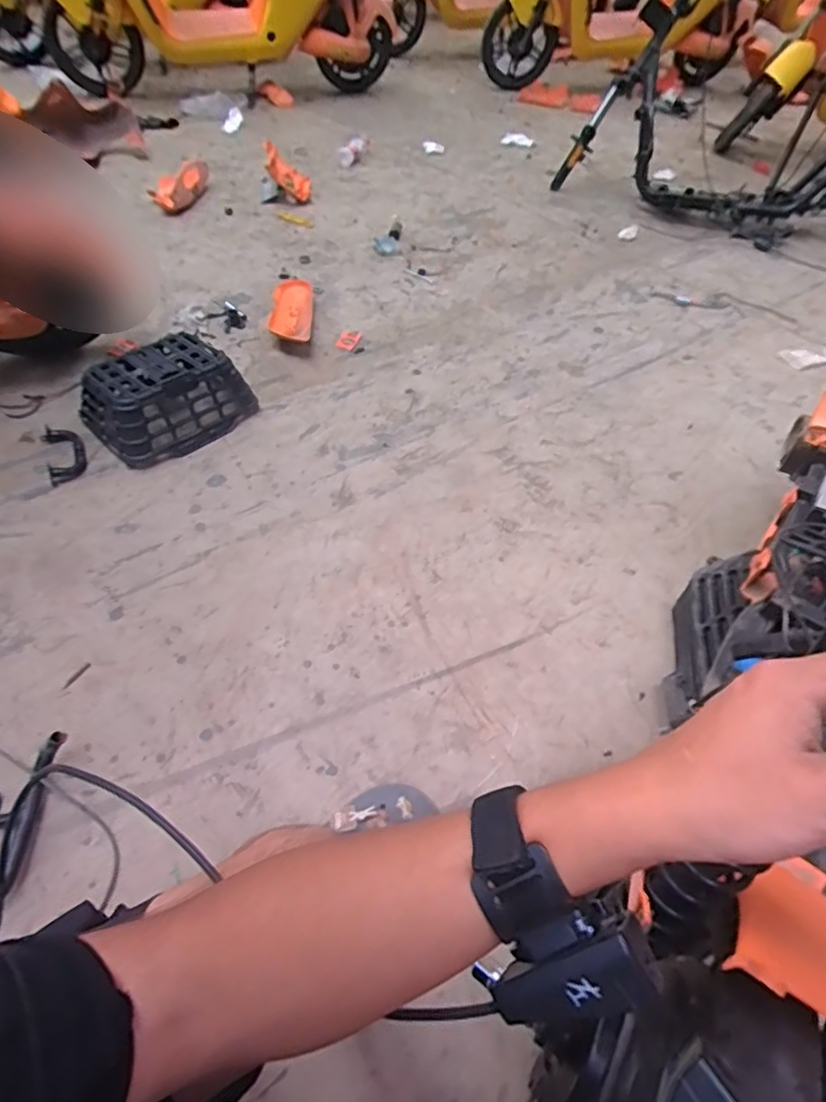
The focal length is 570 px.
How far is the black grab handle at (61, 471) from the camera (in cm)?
112.4
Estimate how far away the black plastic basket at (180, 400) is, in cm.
120.1
